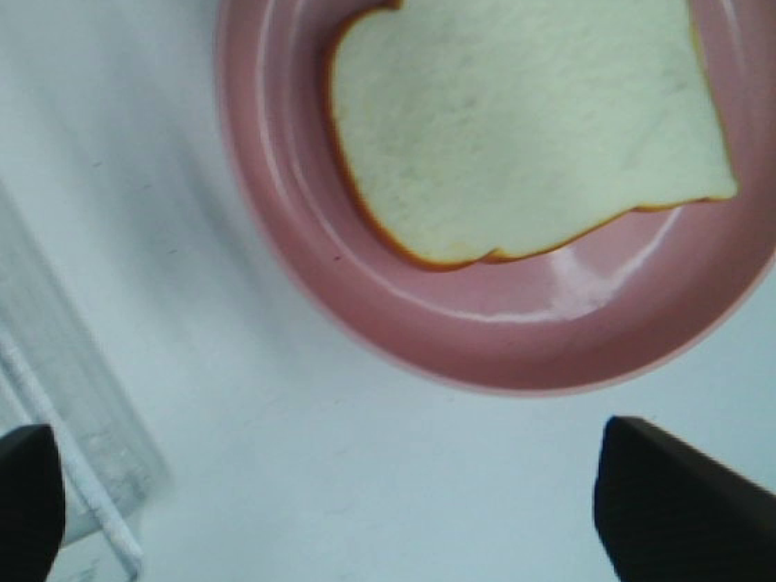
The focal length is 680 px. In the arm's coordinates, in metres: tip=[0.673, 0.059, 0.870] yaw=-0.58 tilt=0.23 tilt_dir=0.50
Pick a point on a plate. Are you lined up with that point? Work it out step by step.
Plate: at (586, 313)
Where the gripper would land: (283, 315)
Error right in the picture ≈ 0.114 m
Error up in the picture ≈ 0.002 m
Picture right, in the arm's axes = (cos(yaw), sin(yaw)) = (cos(-0.58), sin(-0.58)) = (0.836, -0.548)
Picture up, in the arm's axes = (-sin(yaw), cos(yaw)) = (0.548, 0.836)
Move = error right × picture right + error up × picture up = 0.114 × (0.836, -0.548) + 0.002 × (0.548, 0.836) = (0.096, -0.061) m
New position = tip + move = (0.673, 0.059) + (0.096, -0.061) = (0.769, -0.002) m
Distance to move = √(0.096² + (-0.061)²) = 0.114 m
Lined up (within 0.02 m)? 0.114 ≥ 0.02, so no
